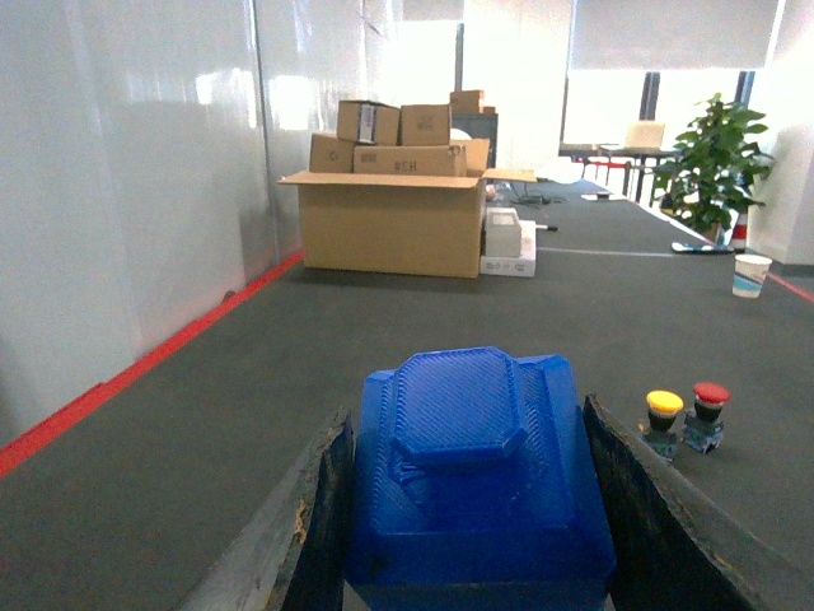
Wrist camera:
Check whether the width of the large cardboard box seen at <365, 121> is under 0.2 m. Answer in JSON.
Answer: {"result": true}
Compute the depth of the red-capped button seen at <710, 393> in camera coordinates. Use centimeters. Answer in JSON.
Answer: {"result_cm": 59.6}
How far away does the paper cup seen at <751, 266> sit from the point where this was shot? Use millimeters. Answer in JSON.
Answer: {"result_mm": 1168}
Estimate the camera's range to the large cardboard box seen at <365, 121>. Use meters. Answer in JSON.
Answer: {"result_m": 1.276}
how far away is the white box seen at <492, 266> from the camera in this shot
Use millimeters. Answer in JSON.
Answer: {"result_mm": 1322}
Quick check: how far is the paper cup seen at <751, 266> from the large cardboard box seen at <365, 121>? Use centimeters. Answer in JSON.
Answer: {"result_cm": 96.9}
